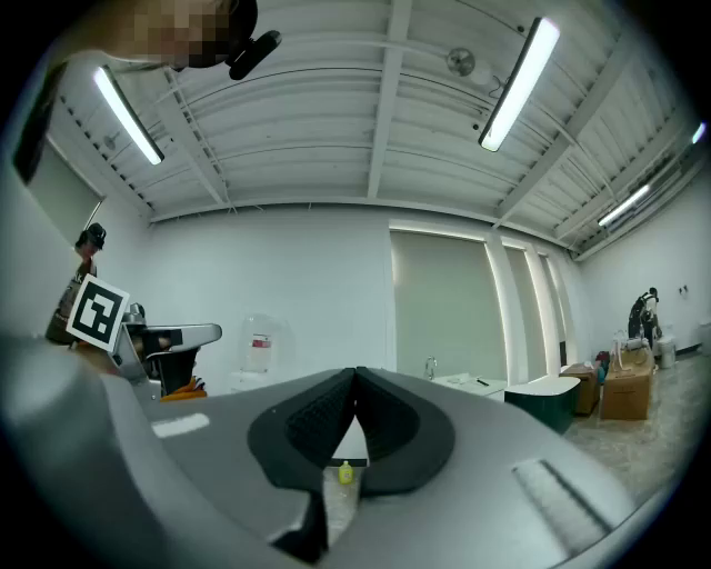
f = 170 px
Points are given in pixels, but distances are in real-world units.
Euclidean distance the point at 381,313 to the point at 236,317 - 1.42 m
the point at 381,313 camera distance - 1.54 m
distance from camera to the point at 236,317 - 1.43 m
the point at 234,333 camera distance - 1.38 m
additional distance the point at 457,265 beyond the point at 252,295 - 0.46 m
